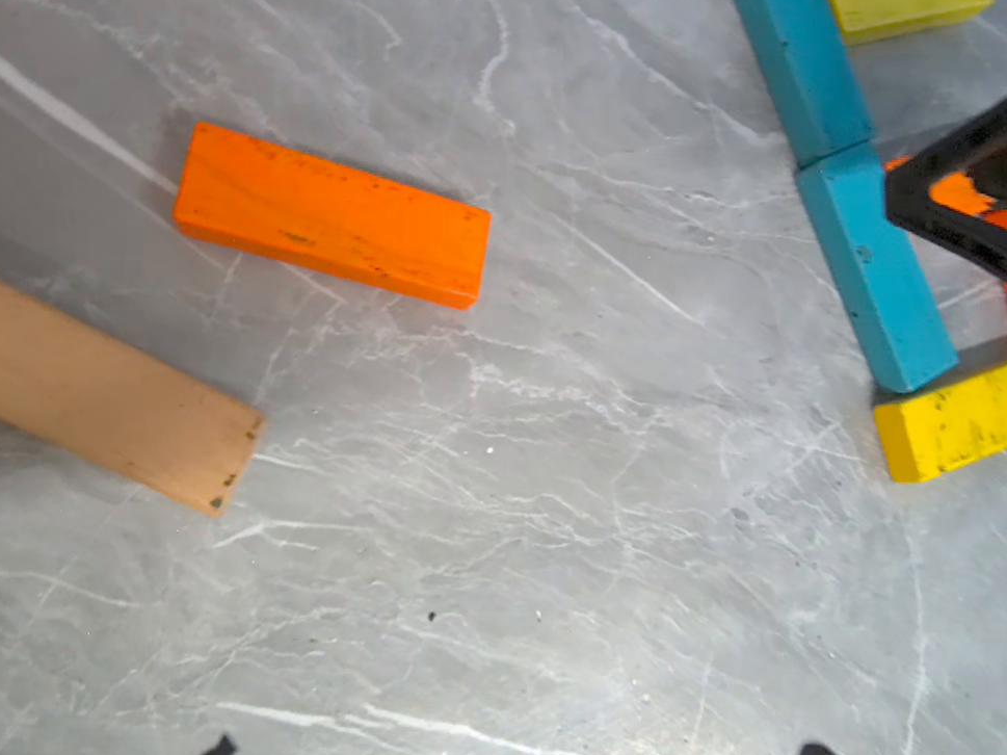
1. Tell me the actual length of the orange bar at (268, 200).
about 8.8 cm
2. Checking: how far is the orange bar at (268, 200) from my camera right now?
about 20.2 cm
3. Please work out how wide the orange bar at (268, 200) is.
about 3.1 cm
